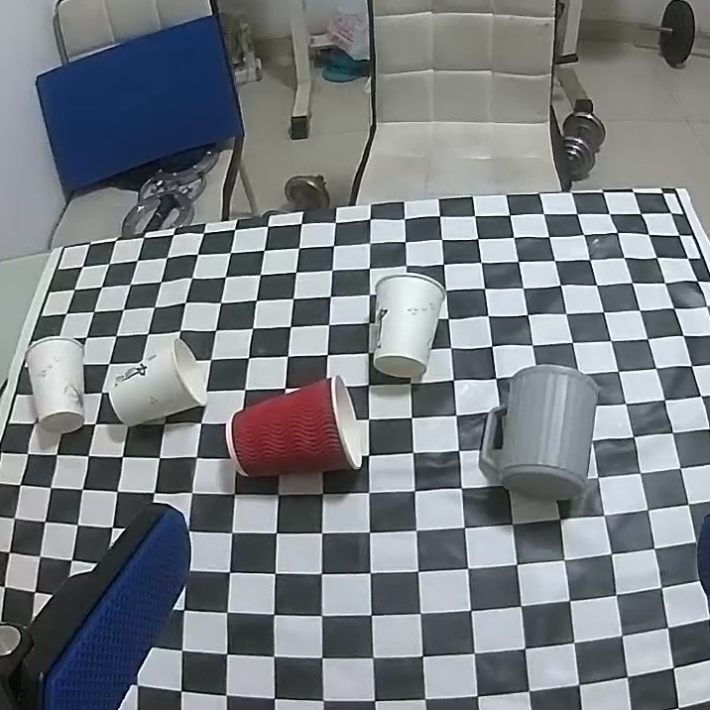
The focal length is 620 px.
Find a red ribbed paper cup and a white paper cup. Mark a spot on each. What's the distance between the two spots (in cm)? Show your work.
Red ribbed paper cup: pixel (295, 425), depth ≈ 51.5 cm
White paper cup: pixel (156, 383), depth ≈ 55.3 cm
Gap in the image plane ≈ 15.6 cm
Depth gap = 55.3 − 51.5 = 3.8 cm
Total distance = √(gap in the image plane² + depth gap²) = √(15.6² + 3.8²) = 16.1 cm
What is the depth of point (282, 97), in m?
2.146
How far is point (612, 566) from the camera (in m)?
0.520
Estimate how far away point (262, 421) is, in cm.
52.3
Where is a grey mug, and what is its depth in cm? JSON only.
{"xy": [539, 432], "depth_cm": 51.4}
